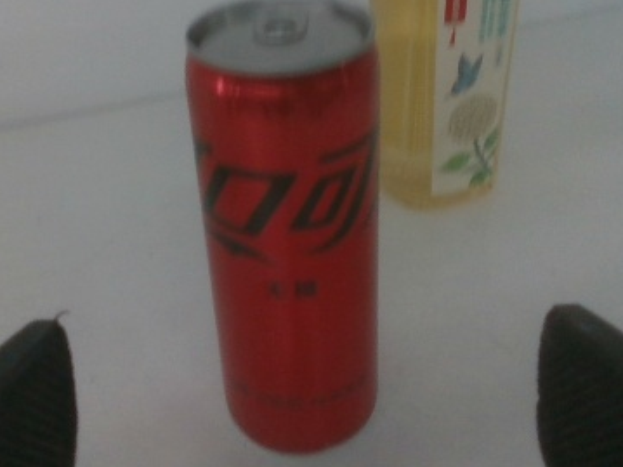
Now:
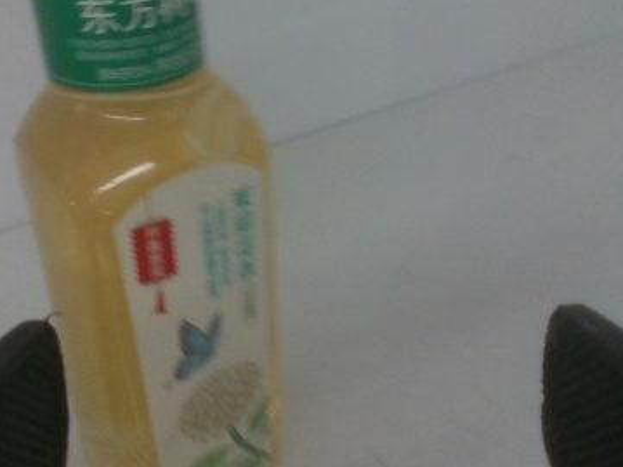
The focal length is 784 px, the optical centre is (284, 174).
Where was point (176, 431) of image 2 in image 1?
[444, 131]
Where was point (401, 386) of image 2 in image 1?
[578, 166]
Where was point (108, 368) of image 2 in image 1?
[415, 79]
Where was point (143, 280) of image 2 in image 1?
[447, 20]
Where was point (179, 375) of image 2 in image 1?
[453, 91]
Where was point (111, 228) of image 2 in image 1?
out of view
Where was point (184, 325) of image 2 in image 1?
[462, 57]
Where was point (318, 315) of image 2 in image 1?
[517, 128]
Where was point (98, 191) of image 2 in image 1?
out of view
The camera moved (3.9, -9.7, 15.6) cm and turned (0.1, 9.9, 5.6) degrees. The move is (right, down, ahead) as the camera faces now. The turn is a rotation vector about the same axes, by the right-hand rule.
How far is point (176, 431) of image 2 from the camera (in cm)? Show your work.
Match in image 1: (444, 131)
Lens distortion: small
With the camera's turn undone = (444, 131) rotated by (-0.1, -9.9, -5.6) degrees = (302, 125)
Shift in y = 125 - 431 = -306 px
Pixels from centre = 125 - 174 = -49 px
Depth = (focal length * move down - pixels from centre * move ahead) / shift = (784 * (-9.7) - (-49) * 15.6) / (-306) = (-7604.8 - (-764.4)) / (-306) = -6840.4 / (-306) = 22.4 cm
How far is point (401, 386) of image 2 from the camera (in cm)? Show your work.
Match in image 1: (578, 166)
Lens distortion: small
With the camera's turn undone = (578, 166) rotated by (-0.1, -9.9, -5.6) degrees = (430, 147)
Shift in y = 147 - 386 = -239 px
Pixels from centre = 147 - 174 = -27 px
Depth = (focal length * move down - pixels from centre * move ahead) / shift = (784 * (-9.7) - (-27) * 15.6) / (-239) = (-7604.8 - (-421.2)) / (-239) = -7183.6 / (-239) = 30.1 cm
